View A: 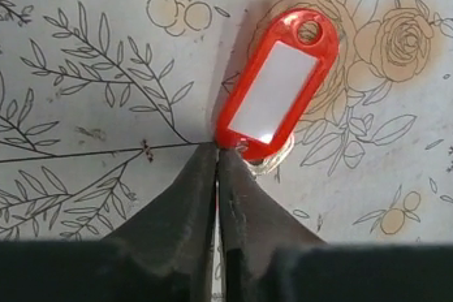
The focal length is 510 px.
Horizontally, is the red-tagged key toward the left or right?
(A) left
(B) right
B
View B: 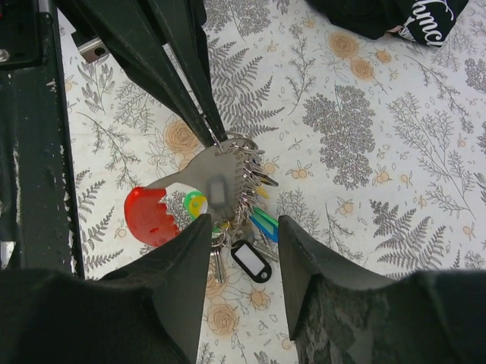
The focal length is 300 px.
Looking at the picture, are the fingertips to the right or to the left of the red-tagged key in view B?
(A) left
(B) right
B
